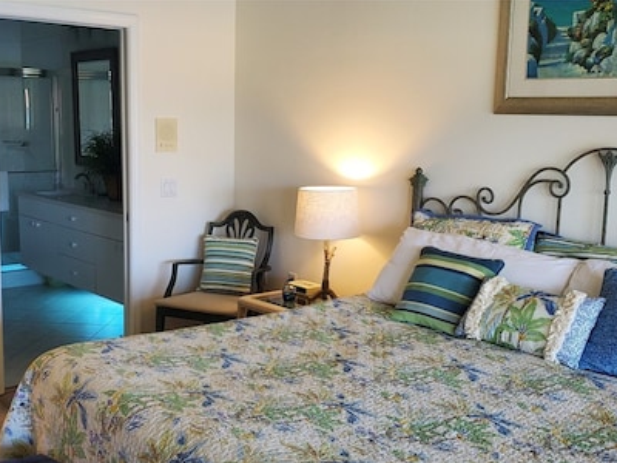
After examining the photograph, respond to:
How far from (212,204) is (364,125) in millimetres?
1254

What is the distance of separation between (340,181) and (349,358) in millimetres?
1672

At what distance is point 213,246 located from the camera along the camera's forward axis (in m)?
4.48

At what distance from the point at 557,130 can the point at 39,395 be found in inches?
90.2

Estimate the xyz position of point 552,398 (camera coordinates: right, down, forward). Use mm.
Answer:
(723, 497, 2275)

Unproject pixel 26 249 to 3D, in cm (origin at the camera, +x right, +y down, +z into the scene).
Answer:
(-246, 16, 641)

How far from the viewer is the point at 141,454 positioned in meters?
1.98

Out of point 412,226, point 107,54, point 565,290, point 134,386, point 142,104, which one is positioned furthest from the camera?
point 107,54

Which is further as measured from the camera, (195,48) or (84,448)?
(195,48)

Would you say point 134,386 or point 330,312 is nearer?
point 134,386

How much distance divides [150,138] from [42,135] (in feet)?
8.61

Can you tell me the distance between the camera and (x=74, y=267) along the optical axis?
5.74m

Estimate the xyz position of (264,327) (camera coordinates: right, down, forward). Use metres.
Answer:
(-0.18, 0.38, 2.97)

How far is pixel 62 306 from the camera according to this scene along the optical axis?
5.83 meters

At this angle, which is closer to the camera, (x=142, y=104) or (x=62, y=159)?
(x=142, y=104)

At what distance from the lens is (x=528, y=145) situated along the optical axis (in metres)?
3.29

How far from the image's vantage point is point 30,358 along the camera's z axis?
4536 millimetres

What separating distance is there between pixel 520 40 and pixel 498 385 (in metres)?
1.61

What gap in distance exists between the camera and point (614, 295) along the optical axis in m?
2.59

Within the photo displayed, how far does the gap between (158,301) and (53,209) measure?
7.14 ft

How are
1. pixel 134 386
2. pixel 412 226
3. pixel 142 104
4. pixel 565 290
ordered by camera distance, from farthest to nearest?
1. pixel 142 104
2. pixel 412 226
3. pixel 565 290
4. pixel 134 386

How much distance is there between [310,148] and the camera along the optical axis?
14.0 ft

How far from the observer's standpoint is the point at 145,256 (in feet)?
14.7
